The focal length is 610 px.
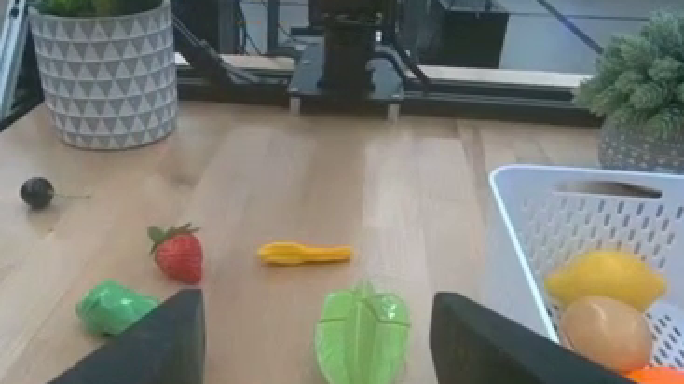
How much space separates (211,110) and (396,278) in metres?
0.34

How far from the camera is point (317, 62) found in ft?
2.46

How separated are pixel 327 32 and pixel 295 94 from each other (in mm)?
72

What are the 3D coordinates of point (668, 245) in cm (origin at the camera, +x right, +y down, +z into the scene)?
(19.8, 3.4, 40.0)

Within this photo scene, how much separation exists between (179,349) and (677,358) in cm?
36.4

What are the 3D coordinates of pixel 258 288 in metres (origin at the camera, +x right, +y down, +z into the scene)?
(-0.056, 0.064, 0.397)

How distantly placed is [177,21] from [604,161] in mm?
440

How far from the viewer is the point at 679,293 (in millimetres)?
406

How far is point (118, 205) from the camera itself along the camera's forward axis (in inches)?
18.73

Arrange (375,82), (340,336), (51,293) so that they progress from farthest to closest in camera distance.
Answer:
(375,82), (51,293), (340,336)

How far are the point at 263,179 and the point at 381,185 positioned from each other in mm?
103

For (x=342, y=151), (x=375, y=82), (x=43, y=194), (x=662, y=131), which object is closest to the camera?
(x=43, y=194)

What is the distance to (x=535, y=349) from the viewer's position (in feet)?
0.29

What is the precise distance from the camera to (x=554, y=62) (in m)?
3.51

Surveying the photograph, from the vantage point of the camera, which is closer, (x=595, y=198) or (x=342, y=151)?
(x=595, y=198)

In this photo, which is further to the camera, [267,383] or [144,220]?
[144,220]

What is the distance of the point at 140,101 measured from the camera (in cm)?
55.5

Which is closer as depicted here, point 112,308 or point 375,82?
point 112,308

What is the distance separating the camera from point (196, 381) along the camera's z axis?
0.302 feet

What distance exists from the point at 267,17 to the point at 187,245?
9.497 ft

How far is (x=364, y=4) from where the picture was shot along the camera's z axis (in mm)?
629

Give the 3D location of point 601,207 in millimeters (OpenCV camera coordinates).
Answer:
(155, 10, 392)

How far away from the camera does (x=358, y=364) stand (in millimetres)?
304
